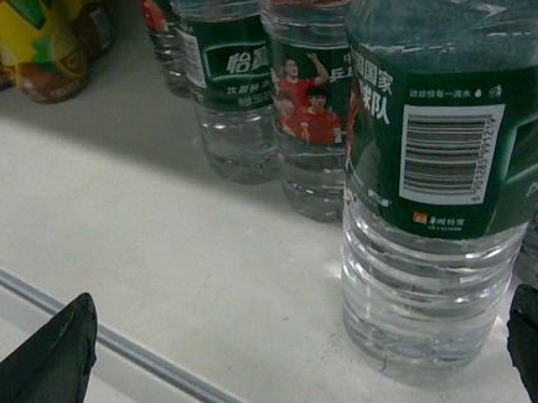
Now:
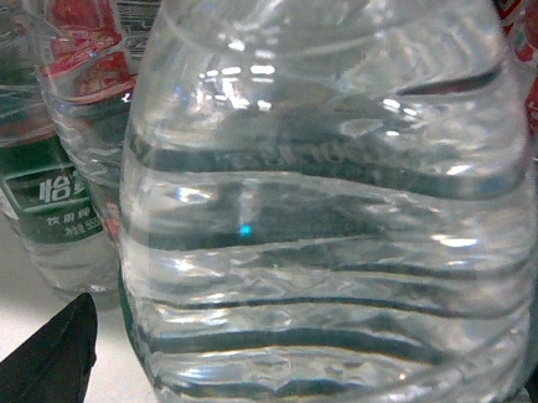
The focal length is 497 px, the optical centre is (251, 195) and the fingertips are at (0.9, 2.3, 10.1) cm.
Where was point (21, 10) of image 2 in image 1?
out of view
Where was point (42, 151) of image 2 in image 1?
[237, 29]
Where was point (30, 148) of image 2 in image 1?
[229, 25]
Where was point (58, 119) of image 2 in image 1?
out of view
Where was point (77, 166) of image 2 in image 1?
[268, 33]
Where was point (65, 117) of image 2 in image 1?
out of view
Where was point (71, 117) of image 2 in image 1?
out of view
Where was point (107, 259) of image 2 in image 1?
[262, 133]
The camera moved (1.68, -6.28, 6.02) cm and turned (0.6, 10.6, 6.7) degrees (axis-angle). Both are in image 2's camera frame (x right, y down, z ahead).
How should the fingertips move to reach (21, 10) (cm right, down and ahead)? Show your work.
Same point in image 1: out of view, so can't triangulate
Estimated depth ≈ 15.9 cm
Right of the camera = (x - centre x) * depth / focal length = (21 - 251) * 15.9 / 497 = -7.4 cm
Down from the camera = (y - centre y) * depth / focal length = (10 - 195) * 15.9 / 497 = -5.9 cm
From the fingertips = (right, down, depth) - fingertips = (-7.4, -5.9, 15.9) - (0.9, 2.3, 10.1) = (-8.3, -8.2, 5.8) cm
Between the fingers? no
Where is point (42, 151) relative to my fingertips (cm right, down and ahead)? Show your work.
Same point in image 1: (237, 29)
Lens distortion: small
Corrected for the turn = (237, 29) rotated by (-0.6, -10.6, -6.7) degrees = (124, 39)
Disparity in y = 39 - 151 = -112 px
Pixels from centre = 39 - 195 = -156 px
Depth = (focal length * move down - pixels from centre * move ahead) / disparity = (497 * (-6.28) - (-156) * 6.02) / (-112) = (-3121.16 - (-939.12)) / (-112) = -2182.04 / (-112) = 19.5 cm
Right of the camera = (x - centre x) * depth / focal length = (42 - 251) * 19.5 / 497 = -8.2 cm
Down from the camera = (y - centre y) * depth / focal length = (151 - 195) * 19.5 / 497 = -1.7 cm
From the fingertips = (right, down, depth) - fingertips = (-8.2, -1.7, 19.5) - (0.9, 2.3, 10.1) = (-9.1, -4.0, 9.4) cm
Between the fingers? no
